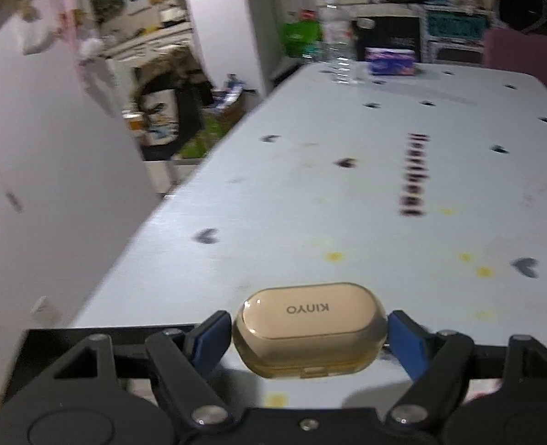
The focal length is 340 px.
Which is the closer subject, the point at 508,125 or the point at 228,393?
the point at 228,393

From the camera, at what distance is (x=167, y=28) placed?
2.069 metres

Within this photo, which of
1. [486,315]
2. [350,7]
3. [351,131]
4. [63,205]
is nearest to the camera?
[486,315]

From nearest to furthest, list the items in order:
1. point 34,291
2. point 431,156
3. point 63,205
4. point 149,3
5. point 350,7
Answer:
point 431,156 → point 34,291 → point 63,205 → point 350,7 → point 149,3

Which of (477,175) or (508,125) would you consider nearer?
(477,175)

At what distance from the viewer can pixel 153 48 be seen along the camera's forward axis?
85.22 inches

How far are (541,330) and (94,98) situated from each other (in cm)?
135.1

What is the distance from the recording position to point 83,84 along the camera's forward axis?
1014 millimetres

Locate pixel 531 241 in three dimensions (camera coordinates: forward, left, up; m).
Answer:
(0.292, -0.277, -0.019)

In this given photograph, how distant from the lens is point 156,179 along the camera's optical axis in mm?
1836

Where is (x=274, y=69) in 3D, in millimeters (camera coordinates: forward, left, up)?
(2096, 12, 1001)

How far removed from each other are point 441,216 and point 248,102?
1.997 meters

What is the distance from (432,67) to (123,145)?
3.691ft

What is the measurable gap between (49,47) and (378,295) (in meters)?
1.202

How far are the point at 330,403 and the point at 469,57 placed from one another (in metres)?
1.832

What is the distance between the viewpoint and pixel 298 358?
0.388 ft

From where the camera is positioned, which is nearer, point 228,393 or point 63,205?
point 228,393

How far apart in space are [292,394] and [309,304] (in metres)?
0.149

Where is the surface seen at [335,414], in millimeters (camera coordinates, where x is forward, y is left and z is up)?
(54, -10, -35)

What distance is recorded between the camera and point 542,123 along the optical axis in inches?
18.93

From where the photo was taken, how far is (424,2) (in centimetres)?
141.6

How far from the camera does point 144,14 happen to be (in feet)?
7.948

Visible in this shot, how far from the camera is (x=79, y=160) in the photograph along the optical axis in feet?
3.486
